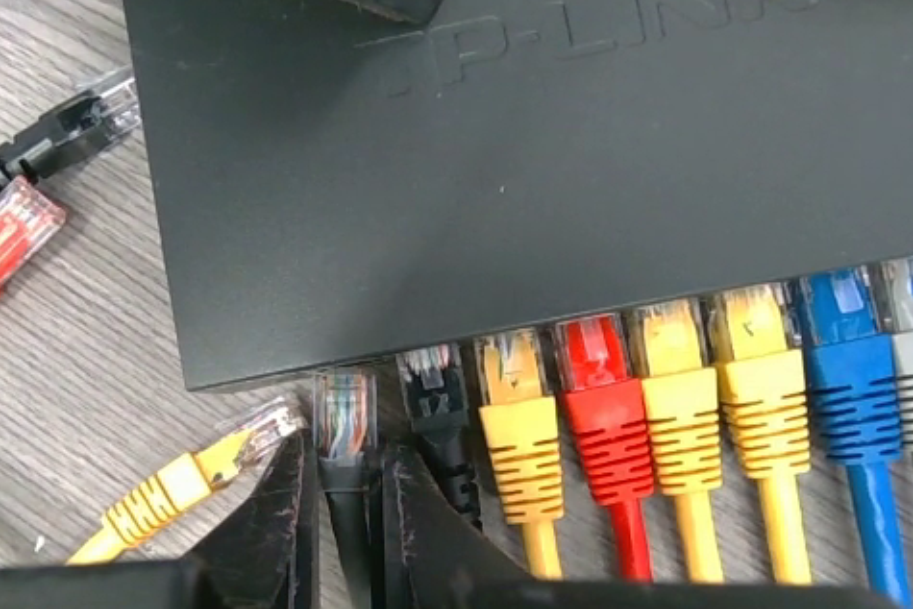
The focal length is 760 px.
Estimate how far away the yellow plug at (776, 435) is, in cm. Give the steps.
Real size ~ 1.3 cm
Edges: (734, 442), (808, 430)
Size in the image = sqrt((808 - 734)**2 + (442 - 430)**2) = 75 px
Distance from the camera = focal length * real size / size in the image = 760 * 1.3 / 75 = 13.2 cm
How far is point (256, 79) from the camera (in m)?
0.132
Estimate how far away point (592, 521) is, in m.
0.148
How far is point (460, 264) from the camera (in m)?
0.128
